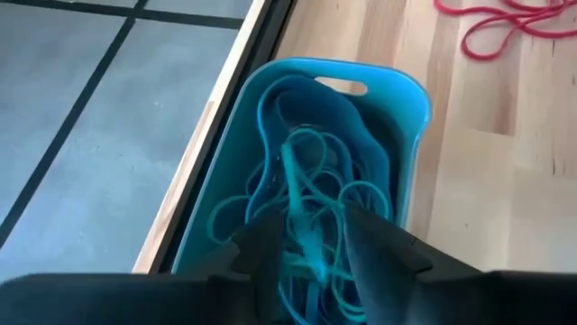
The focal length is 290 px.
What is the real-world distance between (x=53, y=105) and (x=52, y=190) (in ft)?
1.600

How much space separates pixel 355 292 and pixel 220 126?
150 mm

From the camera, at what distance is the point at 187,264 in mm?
143

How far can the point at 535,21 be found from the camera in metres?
0.220

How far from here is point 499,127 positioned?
19.7 centimetres

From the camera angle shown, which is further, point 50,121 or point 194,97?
point 50,121

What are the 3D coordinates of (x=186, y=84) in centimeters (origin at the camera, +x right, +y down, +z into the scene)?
(-49.6, -38.3, 138.6)

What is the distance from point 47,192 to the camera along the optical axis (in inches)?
51.27

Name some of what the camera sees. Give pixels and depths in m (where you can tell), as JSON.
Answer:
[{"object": "teal band strand", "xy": [305, 226]}, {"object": "blue basket", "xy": [398, 86], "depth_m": 0.158}]

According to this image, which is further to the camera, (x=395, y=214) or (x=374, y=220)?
(x=395, y=214)

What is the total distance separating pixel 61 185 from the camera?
1303 millimetres

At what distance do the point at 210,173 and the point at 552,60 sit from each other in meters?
0.249

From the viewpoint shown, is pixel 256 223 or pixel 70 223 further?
pixel 70 223

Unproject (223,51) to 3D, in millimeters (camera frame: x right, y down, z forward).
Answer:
(-328, -551, 1421)

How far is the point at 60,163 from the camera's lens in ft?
4.420

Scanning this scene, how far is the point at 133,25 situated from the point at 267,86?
1.815 meters

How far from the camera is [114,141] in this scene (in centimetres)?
133.7

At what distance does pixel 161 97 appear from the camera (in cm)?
138.5
